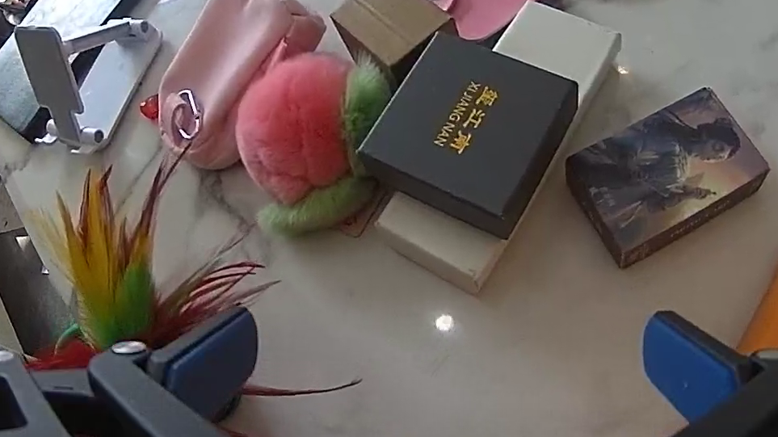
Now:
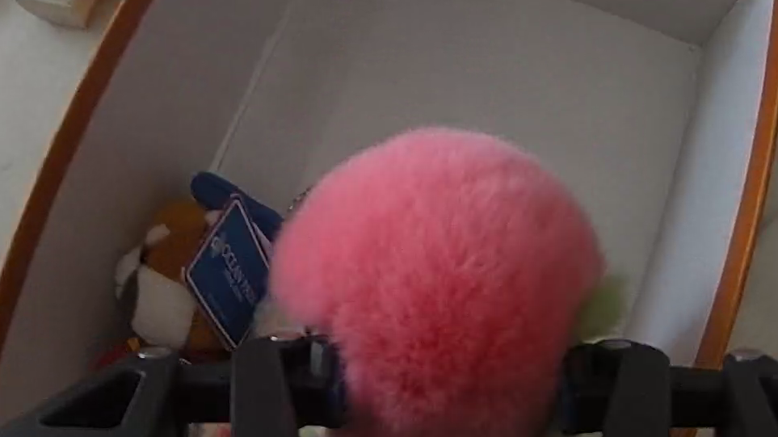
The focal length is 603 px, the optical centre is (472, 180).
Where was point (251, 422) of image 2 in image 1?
on the gripper
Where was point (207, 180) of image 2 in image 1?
out of view
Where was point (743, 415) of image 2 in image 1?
on the gripper
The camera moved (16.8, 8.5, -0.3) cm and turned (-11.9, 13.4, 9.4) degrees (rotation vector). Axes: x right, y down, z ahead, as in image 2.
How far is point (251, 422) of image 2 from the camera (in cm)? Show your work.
In image 1: it moves with the camera, so can't triangulate
Estimated depth ≈ 7.1 cm
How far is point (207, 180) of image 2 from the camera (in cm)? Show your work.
In image 1: out of view, so can't triangulate
Estimated depth ≈ 24.8 cm
